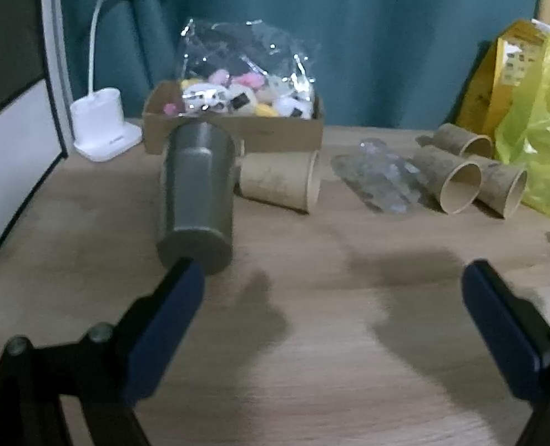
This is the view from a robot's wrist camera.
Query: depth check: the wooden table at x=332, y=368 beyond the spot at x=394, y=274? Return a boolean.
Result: False
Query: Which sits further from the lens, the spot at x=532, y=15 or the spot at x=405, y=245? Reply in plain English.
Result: The spot at x=532, y=15 is the more distant one.
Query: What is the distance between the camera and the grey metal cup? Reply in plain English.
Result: It's 299 millimetres away.
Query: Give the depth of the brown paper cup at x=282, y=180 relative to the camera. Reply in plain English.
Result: The brown paper cup at x=282, y=180 sits about 366 millimetres away.
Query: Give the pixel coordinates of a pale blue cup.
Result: I don't see a pale blue cup.
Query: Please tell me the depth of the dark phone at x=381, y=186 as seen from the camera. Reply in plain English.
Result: I'd need a view that shows the dark phone, and this one doesn't.
